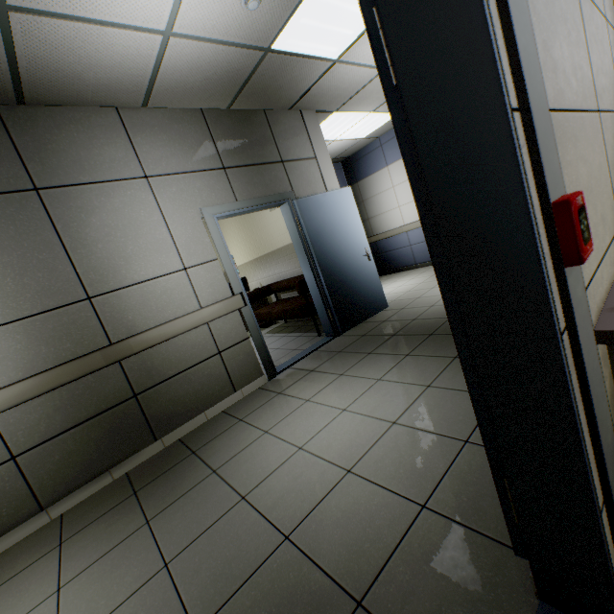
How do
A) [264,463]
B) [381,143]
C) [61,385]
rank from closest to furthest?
[264,463]
[61,385]
[381,143]

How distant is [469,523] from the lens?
1328mm

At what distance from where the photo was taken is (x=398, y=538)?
1371mm

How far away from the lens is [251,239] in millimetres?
6863

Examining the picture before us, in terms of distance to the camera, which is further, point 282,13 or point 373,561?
point 282,13

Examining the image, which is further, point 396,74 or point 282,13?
point 282,13

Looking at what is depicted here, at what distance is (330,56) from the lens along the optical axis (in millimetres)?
3465

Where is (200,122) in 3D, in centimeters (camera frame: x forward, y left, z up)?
(358, 125, 215)

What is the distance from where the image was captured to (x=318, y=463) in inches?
80.1

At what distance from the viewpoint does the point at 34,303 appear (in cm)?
256

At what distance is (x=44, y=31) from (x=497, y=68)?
293 centimetres

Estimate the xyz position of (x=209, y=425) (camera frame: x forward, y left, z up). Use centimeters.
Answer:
(319, 101, -123)

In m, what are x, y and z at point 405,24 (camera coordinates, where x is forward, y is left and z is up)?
(0.68, -0.22, 0.62)

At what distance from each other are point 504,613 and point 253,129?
4688 millimetres

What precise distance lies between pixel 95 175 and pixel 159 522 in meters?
2.99

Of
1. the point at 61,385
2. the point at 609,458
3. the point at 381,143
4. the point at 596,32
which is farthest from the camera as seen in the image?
the point at 381,143

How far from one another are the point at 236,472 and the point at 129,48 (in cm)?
338

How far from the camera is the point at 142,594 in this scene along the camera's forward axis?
5.09ft

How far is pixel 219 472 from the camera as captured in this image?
7.64ft

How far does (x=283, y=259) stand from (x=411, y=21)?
5.67 meters

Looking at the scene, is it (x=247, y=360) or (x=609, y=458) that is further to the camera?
(x=247, y=360)

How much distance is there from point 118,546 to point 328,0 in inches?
176

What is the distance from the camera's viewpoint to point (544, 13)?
32.9 inches
